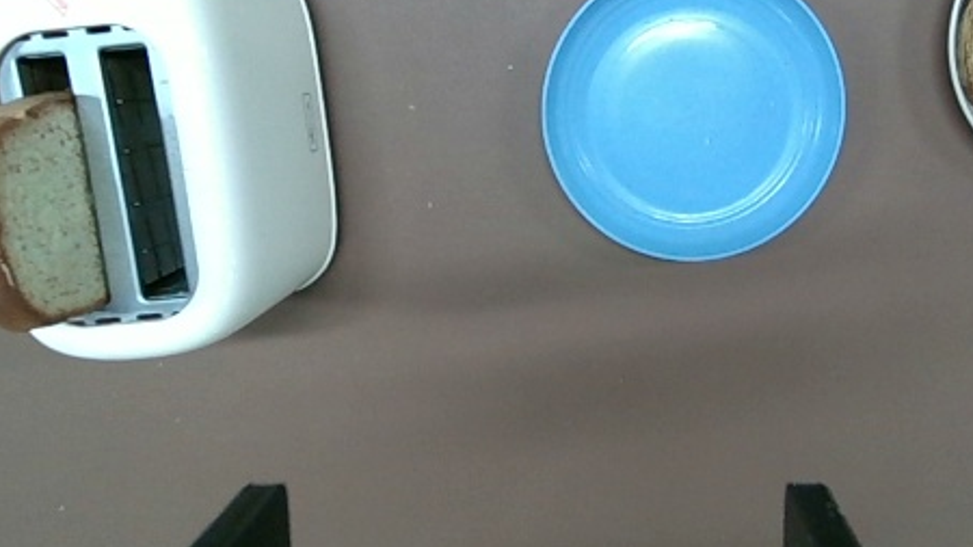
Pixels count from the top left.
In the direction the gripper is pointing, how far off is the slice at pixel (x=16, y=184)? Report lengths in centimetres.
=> 21.0 centimetres
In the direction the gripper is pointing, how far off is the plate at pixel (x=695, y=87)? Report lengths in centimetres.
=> 40.9 centimetres
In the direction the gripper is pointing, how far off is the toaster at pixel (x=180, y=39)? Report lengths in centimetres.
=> 25.7 centimetres
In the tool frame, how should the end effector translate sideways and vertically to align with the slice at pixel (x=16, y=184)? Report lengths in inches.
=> Left 9.7 inches; up 1.7 inches
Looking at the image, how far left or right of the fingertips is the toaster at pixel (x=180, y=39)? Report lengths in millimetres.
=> Left 194 millimetres
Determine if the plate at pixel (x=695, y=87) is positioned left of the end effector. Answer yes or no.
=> No
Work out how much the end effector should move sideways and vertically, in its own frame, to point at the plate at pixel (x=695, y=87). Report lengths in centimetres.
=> Right 7.8 centimetres; up 9.1 centimetres
